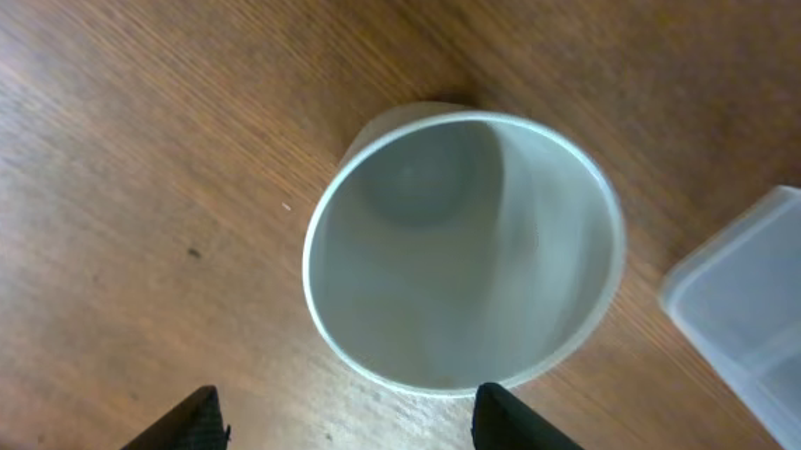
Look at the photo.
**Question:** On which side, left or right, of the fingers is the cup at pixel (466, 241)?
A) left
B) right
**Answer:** B

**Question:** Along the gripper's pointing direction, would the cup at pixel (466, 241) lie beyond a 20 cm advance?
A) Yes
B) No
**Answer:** B

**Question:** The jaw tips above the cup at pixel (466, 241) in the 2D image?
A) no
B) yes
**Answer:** A

